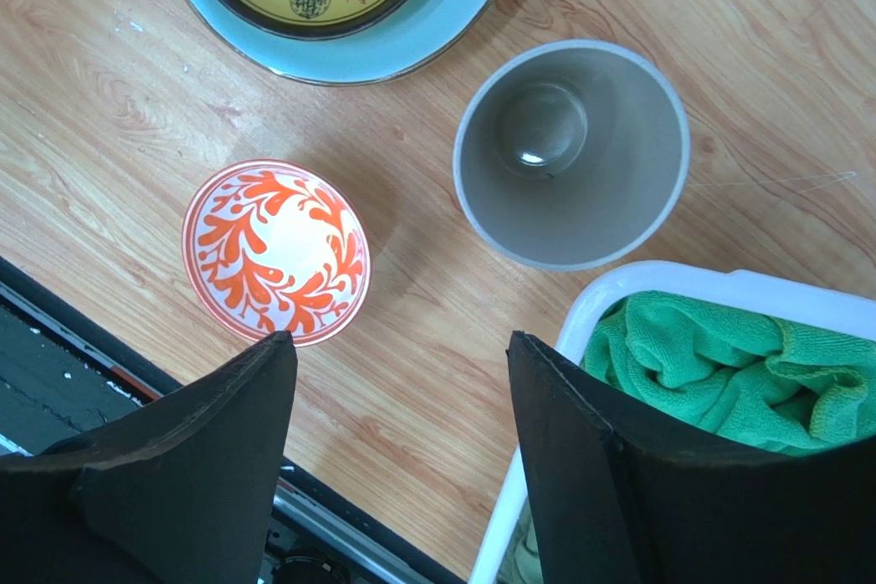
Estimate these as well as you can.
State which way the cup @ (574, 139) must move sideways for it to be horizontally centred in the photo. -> Left
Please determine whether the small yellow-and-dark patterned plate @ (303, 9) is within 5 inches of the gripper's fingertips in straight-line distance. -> Nope
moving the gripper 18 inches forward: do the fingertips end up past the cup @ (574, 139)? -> Yep
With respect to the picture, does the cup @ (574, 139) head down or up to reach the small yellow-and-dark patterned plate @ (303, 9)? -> Up
